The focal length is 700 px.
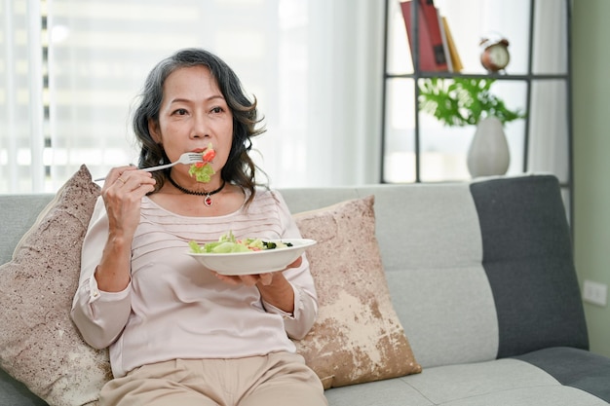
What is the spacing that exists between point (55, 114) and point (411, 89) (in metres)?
1.63

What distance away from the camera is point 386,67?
3.14m

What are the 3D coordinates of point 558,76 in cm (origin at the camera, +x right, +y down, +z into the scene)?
(120, -60, 329)

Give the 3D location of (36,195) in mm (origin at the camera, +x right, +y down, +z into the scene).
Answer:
(-742, -22, 1931)

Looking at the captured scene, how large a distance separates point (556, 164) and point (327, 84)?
1.24 m

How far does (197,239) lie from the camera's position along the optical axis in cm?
172

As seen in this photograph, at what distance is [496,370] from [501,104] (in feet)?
4.75

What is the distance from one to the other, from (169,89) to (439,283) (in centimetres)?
104

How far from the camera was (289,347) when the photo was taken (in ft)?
5.65

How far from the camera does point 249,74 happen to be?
306 cm

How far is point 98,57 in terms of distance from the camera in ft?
9.32

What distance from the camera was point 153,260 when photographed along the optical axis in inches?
65.4

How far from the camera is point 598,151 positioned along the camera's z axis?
329 centimetres

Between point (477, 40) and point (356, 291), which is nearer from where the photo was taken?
point (356, 291)

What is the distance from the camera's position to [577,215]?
3.44m

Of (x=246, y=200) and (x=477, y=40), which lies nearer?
(x=246, y=200)

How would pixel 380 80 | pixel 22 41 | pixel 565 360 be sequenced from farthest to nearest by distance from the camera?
pixel 380 80 → pixel 22 41 → pixel 565 360

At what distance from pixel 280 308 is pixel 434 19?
1815mm

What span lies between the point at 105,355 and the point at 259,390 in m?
0.41

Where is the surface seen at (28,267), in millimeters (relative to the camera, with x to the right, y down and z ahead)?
(-660, 154, 1667)

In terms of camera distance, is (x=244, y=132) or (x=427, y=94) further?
(x=427, y=94)

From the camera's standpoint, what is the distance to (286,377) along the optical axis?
1.62m

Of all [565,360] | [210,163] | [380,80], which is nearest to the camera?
[210,163]
